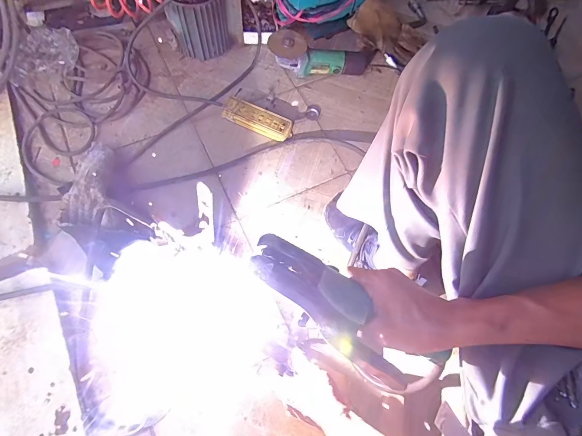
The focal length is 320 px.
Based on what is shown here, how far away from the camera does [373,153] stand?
500 mm

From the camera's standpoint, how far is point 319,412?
0.42 meters

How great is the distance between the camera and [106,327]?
2.089 feet

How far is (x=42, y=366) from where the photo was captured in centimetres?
58.9

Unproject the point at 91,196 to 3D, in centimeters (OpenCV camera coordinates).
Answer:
(-41.0, -4.4, 66.0)

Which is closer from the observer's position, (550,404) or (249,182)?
(550,404)

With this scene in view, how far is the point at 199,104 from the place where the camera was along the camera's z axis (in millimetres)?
824

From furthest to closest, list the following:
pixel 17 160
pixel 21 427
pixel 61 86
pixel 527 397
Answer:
pixel 61 86 → pixel 17 160 → pixel 21 427 → pixel 527 397

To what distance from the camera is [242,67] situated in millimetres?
892

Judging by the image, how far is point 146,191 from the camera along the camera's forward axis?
0.71 meters

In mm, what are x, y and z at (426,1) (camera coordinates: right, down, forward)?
(444, -711, 1053)

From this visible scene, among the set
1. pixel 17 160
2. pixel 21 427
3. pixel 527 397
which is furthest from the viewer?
pixel 17 160

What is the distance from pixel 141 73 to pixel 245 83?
0.897 feet

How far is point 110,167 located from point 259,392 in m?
0.56

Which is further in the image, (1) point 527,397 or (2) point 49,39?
(2) point 49,39

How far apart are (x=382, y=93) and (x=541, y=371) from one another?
30.13 inches

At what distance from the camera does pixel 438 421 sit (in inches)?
14.09

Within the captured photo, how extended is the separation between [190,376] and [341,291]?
449mm

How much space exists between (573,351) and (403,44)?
2.895ft

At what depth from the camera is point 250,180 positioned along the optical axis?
0.77 m

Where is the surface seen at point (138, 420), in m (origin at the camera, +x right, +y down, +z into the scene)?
(-0.276, 0.367, 0.583)

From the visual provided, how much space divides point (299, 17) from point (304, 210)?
1.742 ft

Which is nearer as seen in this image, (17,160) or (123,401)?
(123,401)
